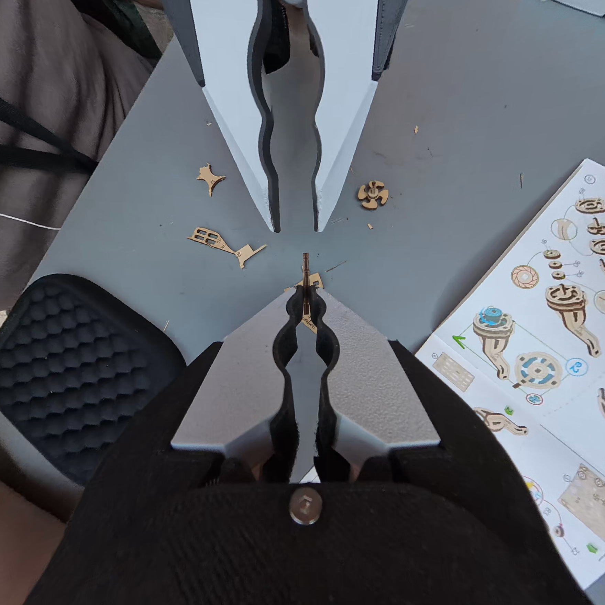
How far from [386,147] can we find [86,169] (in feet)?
0.926

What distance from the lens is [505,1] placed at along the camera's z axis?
0.215 meters

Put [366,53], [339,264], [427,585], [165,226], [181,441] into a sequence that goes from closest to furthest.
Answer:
[427,585] < [181,441] < [366,53] < [339,264] < [165,226]

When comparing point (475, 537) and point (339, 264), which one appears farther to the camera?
point (339, 264)

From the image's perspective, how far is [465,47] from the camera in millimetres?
215

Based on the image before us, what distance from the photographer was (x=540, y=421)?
0.158 meters

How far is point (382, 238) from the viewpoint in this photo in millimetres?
203

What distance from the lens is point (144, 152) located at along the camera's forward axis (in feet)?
0.880

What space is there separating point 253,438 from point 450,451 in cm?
4.6

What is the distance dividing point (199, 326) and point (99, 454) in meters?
0.115

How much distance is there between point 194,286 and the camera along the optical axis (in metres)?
0.231

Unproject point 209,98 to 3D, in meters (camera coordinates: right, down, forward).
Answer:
(-0.038, -0.084, 0.119)

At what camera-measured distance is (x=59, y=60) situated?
0.831 feet

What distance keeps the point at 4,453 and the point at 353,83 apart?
1.231ft

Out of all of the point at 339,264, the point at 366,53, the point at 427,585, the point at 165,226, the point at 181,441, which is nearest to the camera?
the point at 427,585

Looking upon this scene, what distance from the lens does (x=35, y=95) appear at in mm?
243

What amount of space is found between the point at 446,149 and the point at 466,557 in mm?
237

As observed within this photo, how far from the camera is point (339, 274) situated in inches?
8.10

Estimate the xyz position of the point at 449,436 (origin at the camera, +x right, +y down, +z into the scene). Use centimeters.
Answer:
(3.5, 3.2, 6.4)

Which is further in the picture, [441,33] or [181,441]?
[441,33]

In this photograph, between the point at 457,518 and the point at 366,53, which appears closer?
the point at 457,518

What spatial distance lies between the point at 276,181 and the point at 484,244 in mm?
145

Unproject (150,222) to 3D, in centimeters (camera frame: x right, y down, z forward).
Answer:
(-13.4, -7.0, 25.3)
